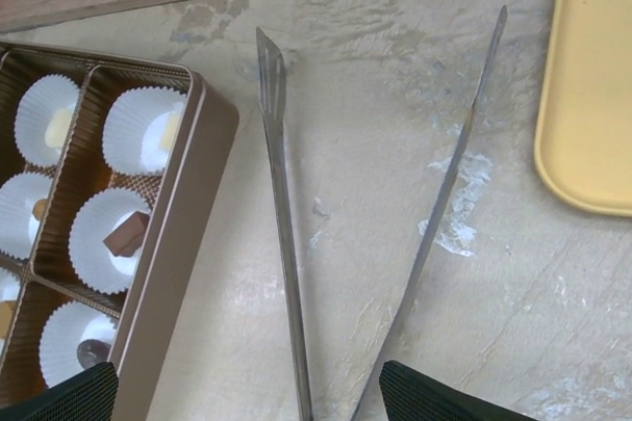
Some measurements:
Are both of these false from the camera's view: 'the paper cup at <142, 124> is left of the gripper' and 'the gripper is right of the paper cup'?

No.

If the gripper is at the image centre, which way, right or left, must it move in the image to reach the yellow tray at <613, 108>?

Right.

